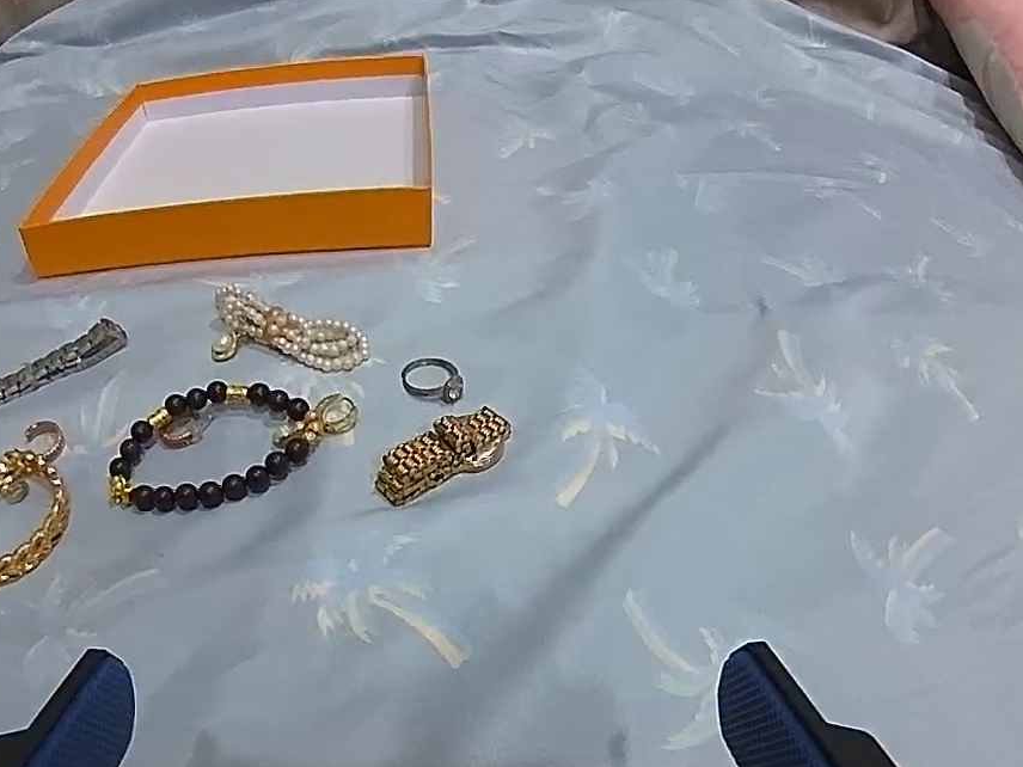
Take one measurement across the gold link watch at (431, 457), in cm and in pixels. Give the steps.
Actual size ≈ 5.0 cm
Opposite edges: (375, 482), (509, 423)
Size in pixels = √((509 − 375)² + (482 − 423)²) = 146 px
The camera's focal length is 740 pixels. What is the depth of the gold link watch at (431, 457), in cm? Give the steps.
Depth = focal length × actual size / size in pixels = 740 × 5.0 / 146 = 25.3 cm
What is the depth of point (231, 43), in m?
0.543
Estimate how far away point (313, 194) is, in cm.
31.2
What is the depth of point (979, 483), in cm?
22.9
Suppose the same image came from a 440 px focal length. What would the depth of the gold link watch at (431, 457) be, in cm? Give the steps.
Depth = focal length × actual size / size in pixels = 440 × 5.0 / 146 = 15.1 cm
